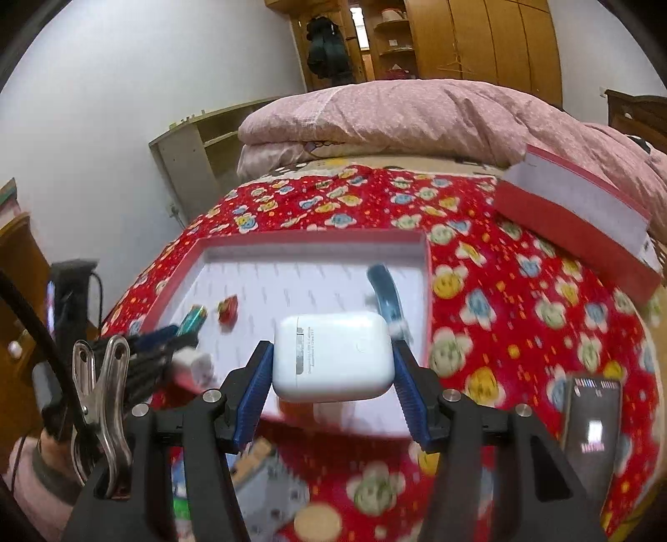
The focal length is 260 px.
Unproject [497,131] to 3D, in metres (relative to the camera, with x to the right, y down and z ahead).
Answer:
(0.392, -0.356, 0.445)

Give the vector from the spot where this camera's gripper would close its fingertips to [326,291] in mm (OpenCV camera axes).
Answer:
(-8, -26, 115)

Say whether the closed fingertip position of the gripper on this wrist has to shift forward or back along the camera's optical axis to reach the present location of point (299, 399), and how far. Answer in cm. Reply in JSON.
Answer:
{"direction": "back", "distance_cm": 2.9}

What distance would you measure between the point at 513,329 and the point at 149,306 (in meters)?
0.42

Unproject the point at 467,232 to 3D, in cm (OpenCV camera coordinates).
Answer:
(16.8, -6.0, 28.8)

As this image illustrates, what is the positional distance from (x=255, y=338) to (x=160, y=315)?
13.2 cm

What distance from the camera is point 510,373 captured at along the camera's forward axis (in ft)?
0.50

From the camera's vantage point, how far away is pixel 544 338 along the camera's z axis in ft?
0.52

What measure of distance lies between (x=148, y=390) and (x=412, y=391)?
0.17 metres

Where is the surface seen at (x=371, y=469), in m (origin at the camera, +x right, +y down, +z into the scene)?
(0.025, 0.128, 0.138)

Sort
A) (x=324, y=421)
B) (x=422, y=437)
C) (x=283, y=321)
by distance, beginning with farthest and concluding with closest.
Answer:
(x=324, y=421) > (x=283, y=321) > (x=422, y=437)

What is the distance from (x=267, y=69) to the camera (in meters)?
1.91

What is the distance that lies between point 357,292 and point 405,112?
580 mm

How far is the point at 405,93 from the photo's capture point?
56.4cm

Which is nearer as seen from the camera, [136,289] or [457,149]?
[136,289]

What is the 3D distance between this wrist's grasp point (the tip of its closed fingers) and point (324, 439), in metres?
0.08

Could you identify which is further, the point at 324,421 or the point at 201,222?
the point at 201,222

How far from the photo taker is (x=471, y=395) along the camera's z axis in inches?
6.04

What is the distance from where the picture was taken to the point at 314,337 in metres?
0.11

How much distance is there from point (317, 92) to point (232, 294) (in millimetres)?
829

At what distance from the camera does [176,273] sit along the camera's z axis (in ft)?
0.90

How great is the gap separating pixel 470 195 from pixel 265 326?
0.36m

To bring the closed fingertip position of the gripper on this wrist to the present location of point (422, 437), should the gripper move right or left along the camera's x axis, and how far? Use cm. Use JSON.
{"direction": "right", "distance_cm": 2.6}

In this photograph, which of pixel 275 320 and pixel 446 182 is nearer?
pixel 275 320

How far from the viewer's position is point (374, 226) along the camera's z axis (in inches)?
12.79

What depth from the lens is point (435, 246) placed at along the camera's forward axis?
0.26m

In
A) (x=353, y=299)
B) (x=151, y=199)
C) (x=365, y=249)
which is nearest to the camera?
(x=353, y=299)
